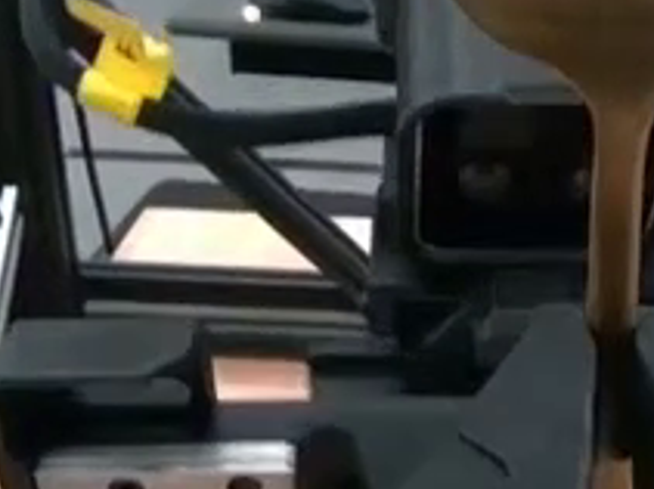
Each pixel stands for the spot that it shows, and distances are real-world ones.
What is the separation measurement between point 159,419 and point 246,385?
425mm

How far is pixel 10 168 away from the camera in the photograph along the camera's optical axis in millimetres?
584

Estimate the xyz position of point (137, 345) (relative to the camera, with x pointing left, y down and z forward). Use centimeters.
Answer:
(3.1, 1.7, 18.3)

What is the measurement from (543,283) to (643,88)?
0.11 meters

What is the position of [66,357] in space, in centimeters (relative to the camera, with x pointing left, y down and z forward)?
(4.2, 1.8, 18.0)

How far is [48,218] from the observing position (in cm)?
60.1

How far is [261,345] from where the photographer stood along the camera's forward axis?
24.60 inches

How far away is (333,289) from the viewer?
25.40 inches

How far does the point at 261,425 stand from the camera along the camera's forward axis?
0.608 feet

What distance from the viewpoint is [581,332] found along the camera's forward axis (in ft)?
0.32

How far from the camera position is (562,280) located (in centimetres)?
19.9

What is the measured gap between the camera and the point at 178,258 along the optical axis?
27.90 inches

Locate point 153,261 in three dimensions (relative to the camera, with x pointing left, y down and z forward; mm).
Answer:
(110, 10, 706)

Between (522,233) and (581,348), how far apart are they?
10.9 centimetres

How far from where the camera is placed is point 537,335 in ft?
0.32

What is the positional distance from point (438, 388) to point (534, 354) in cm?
10.4
